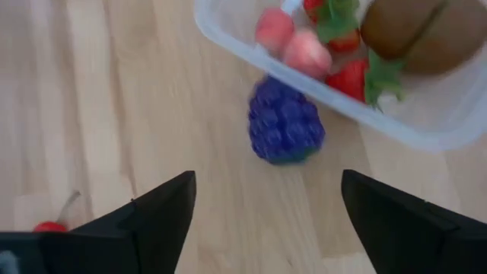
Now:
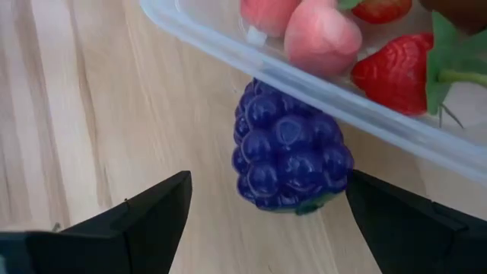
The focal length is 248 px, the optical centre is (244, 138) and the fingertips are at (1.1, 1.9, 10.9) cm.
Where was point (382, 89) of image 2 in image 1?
[342, 90]
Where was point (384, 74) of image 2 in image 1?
[343, 81]
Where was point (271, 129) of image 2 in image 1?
[278, 109]
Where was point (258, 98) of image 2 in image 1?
[268, 90]
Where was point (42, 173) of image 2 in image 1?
[64, 148]
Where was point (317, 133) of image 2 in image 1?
[305, 113]
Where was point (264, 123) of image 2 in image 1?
[273, 106]
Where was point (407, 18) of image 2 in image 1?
[356, 51]
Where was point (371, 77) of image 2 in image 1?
[336, 83]
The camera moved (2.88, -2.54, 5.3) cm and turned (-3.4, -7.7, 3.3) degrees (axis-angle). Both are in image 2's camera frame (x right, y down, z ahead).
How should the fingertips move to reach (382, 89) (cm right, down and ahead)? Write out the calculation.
Match in image 1: (342, 90)
Lens distortion: small
With the camera's turn undone = (342, 90) rotated by (3.4, 7.7, -3.3) degrees = (381, 64)
Parallax in y = 64 - 89 = -25 px
Pixels from centre = 64 - 138 = -74 px
Depth = (focal length * move down - pixels from centre * move ahead) / parallax = (248 * (-2.54) - (-74) * 5.3) / (-25) = (-629.92 - (-392.2)) / (-25) = -237.72 / (-25) = 9.5 cm
Right of the camera = (x - centre x) * depth / focal length = (382 - 244) * 9.5 / 248 = 5.3 cm
Down from the camera = (y - centre y) * depth / focal length = (89 - 138) * 9.5 / 248 = -1.9 cm
Offset = (right, down, depth) - fingertips = (5.3, -1.9, 9.5) - (1.1, 1.9, 10.9) = (4.2, -3.8, -1.4) cm
Is that point where the fingertips would close? no
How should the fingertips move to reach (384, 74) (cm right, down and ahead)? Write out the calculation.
Match in image 1: (343, 81)
Lens distortion: small
With the camera's turn undone = (343, 81) rotated by (3.4, 7.7, -3.3) degrees = (382, 54)
Parallax in y = 54 - 74 = -20 px
Pixels from centre = 54 - 138 = -84 px
Depth = (focal length * move down - pixels from centre * move ahead) / parallax = (248 * (-2.54) - (-84) * 5.3) / (-20) = (-629.92 - (-445.2)) / (-20) = -184.72 / (-20) = 9.2 cm
Right of the camera = (x - centre x) * depth / focal length = (384 - 244) * 9.2 / 248 = 5.2 cm
Down from the camera = (y - centre y) * depth / focal length = (74 - 138) * 9.2 / 248 = -2.4 cm
Offset = (right, down, depth) - fingertips = (5.2, -2.4, 9.2) - (1.1, 1.9, 10.9) = (4.1, -4.3, -1.7) cm
Is that point where the fingertips would close? no
